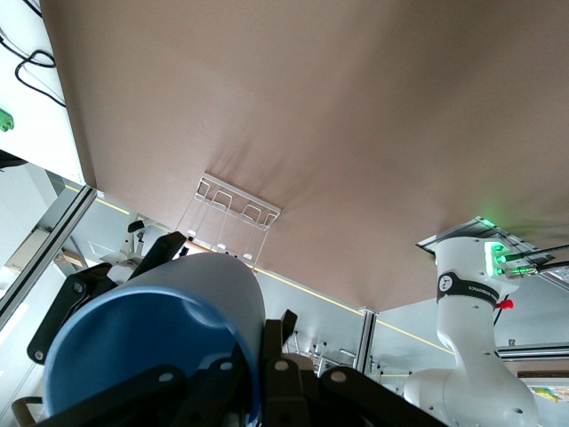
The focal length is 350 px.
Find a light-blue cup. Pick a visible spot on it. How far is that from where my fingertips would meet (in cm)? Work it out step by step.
Where the fingertips would meet: at (264, 340), depth ≈ 16.4 cm
Light-blue cup: at (180, 315), depth ≈ 19.7 cm
Forward = object depth - fingertip depth = 19.7 - 16.4 = 3.3 cm
Right of the fingertips ≈ -5.0 cm
Down from the fingertips ≈ -0.2 cm
Total distance = √(forward² + right² + down²) = √(3.3² + (-5.0)² + (-0.2)²) = 6.0 cm
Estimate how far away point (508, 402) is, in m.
0.567
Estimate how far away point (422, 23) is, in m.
0.444
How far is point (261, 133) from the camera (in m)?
0.711
